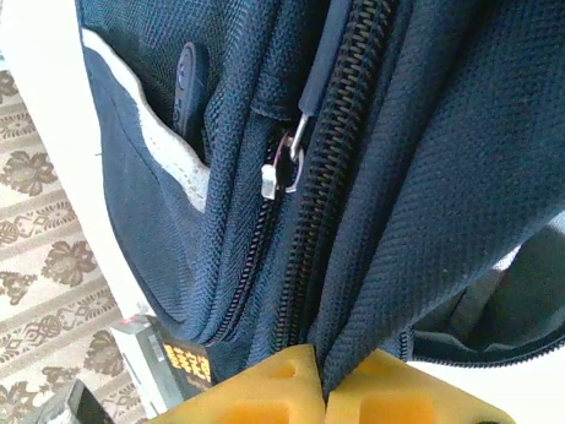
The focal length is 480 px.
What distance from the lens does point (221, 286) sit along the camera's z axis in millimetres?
110

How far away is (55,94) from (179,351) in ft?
1.011

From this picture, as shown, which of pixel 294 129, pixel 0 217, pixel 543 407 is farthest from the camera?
pixel 0 217

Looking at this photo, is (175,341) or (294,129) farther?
(175,341)

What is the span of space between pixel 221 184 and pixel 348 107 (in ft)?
0.117

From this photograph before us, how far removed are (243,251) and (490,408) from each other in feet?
0.185

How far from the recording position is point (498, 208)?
2.51 inches

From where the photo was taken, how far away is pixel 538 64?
0.199 ft

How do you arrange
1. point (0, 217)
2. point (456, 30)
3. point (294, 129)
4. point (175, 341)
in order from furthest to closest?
point (0, 217) > point (175, 341) > point (294, 129) > point (456, 30)

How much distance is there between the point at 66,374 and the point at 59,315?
0.262 feet

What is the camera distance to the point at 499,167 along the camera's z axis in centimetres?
6.3

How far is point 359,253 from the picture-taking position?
7.5 centimetres

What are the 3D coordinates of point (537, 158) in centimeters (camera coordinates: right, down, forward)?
(3.4, -0.7, 6.2)

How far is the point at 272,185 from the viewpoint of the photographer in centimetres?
9.2

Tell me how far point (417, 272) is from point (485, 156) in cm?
1.9

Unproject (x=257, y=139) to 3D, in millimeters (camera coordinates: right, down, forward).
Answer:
(-5, -14, 92)

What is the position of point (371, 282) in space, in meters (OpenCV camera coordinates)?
(0.014, 0.011, 0.072)

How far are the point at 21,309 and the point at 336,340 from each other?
2.299 feet

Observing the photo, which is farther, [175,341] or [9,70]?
[9,70]

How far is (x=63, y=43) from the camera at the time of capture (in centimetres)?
46.3

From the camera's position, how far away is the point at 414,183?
69 mm

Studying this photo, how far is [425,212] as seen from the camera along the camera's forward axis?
6.8 centimetres
